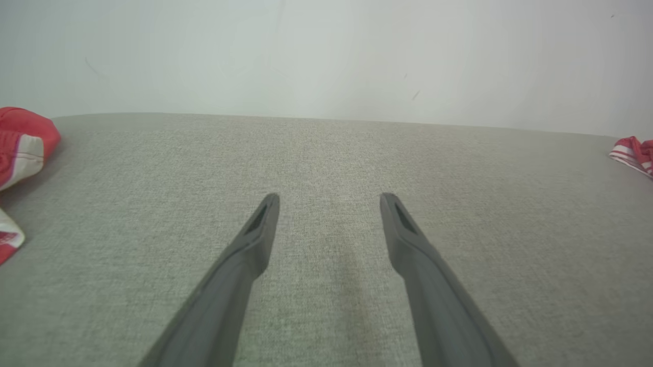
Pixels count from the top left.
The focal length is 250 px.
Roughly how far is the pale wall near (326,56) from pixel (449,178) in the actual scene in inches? 12.8 inches
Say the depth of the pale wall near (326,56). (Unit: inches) 16.9 inches
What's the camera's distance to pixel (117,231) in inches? 5.8 inches
